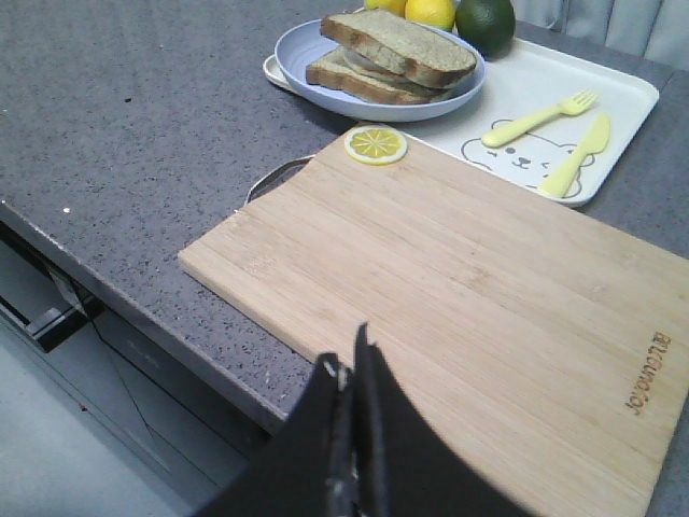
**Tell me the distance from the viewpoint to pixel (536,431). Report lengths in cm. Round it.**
30

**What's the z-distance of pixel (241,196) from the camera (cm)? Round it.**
46

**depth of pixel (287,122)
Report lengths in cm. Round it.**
54

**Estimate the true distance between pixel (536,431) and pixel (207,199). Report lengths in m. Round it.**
0.31

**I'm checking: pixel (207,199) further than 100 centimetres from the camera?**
No

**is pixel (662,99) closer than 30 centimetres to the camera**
No

